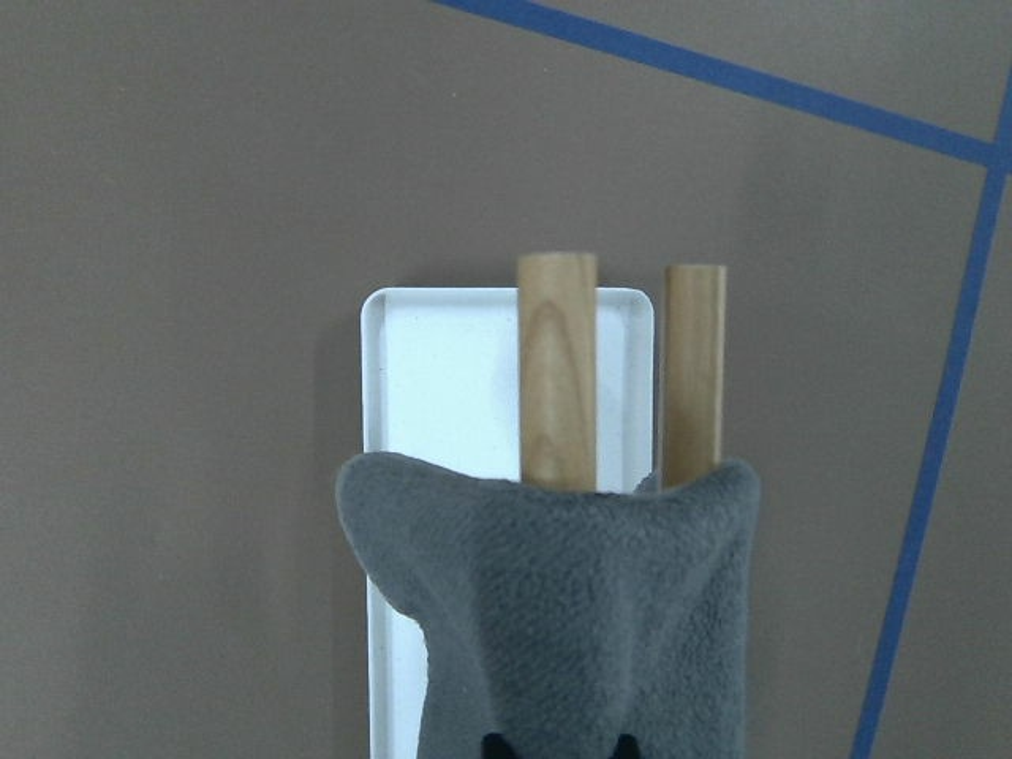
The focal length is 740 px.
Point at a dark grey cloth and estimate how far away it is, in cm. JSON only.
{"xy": [581, 615], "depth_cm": 11.9}
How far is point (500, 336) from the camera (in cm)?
27.7
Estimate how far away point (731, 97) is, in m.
0.286
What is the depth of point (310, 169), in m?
0.260
